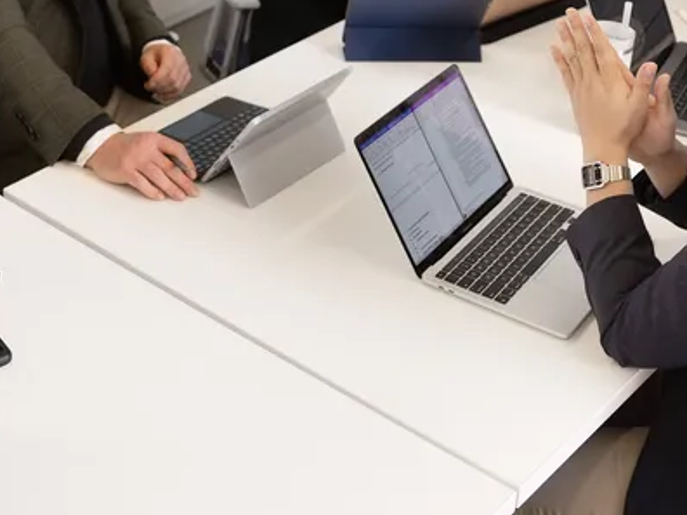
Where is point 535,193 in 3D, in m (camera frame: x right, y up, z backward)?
(0.29, 0.10, -2.07)

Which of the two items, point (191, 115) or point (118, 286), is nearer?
point (118, 286)

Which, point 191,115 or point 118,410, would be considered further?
point 191,115

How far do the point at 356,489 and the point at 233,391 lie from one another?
0.69 ft

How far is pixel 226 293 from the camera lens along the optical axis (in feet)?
5.92

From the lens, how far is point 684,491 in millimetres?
1727

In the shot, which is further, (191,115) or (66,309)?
(191,115)

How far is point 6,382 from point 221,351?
27 cm

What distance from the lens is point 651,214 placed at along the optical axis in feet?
6.67

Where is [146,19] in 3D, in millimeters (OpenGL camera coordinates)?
(-395, 476, -2678)

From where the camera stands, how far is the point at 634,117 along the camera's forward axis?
1.81 m

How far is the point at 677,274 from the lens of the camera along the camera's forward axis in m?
1.60

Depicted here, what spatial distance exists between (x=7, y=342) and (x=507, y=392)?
0.62 m

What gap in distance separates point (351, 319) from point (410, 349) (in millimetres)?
91

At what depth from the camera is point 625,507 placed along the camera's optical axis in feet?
5.84

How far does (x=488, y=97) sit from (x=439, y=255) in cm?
53

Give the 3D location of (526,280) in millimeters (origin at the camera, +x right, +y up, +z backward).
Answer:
(245, -28, -1868)

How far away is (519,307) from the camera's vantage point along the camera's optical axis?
1812 mm

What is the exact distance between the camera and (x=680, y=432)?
5.68 ft

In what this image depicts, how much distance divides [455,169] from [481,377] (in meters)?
0.36

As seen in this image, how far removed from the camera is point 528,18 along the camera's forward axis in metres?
2.59
